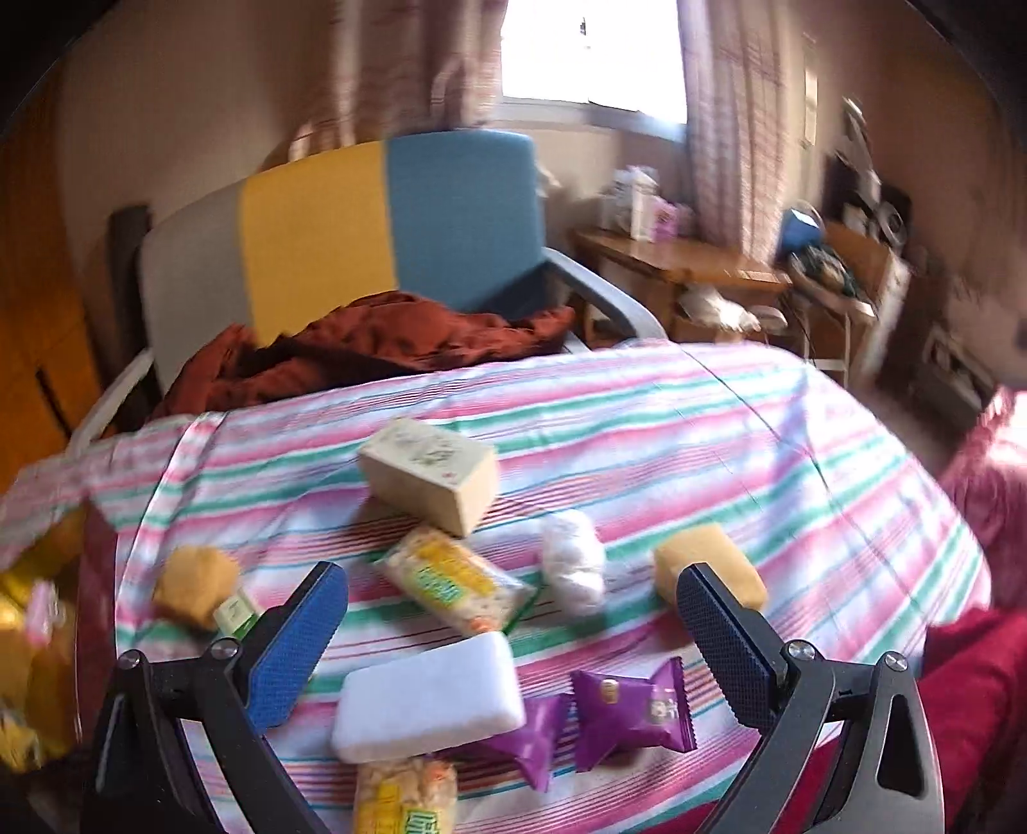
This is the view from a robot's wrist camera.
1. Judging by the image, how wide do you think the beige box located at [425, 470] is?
0.070 m
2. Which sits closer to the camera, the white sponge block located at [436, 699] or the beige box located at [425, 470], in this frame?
the white sponge block
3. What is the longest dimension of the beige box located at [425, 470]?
0.108 m
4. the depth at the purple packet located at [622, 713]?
0.158 m
